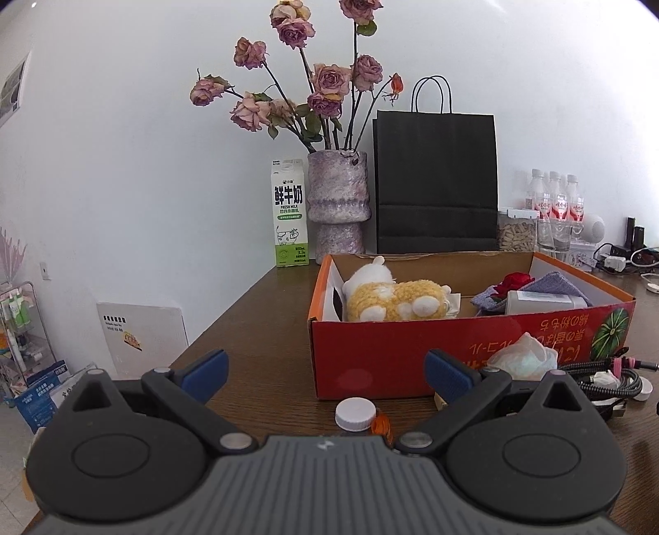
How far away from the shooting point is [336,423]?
0.665ft

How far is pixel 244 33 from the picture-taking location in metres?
0.610

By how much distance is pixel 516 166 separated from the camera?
0.618 metres

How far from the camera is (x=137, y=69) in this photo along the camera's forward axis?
25.98 inches

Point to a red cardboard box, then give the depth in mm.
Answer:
(391, 353), 209 mm

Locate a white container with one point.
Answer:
(543,303)

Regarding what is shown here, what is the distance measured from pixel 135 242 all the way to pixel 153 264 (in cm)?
9.7

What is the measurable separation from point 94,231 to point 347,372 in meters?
1.041

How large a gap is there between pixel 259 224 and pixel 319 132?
28.5 centimetres

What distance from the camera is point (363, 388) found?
22.1cm

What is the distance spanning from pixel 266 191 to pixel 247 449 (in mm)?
721

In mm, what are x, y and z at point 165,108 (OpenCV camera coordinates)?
(-457, -474, 692)

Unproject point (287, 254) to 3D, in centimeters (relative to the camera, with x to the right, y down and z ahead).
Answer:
(-8.5, -4.5, 65.4)

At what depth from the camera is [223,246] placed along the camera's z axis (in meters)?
0.777

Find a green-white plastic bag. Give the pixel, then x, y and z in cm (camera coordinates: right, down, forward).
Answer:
(522,355), at (12.7, 5.2, 16.7)

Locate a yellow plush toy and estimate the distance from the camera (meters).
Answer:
(396, 303), 0.287 meters

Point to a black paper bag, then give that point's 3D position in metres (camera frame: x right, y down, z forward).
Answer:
(435, 185), at (0.215, -0.178, 0.568)

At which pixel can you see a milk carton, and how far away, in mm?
(289, 214), 633 mm

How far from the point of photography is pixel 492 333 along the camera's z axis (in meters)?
0.199

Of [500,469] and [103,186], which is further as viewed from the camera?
[103,186]

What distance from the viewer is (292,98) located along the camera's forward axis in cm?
65.2

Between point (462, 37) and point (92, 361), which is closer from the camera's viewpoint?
point (462, 37)

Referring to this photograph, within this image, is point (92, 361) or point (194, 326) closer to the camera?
point (194, 326)
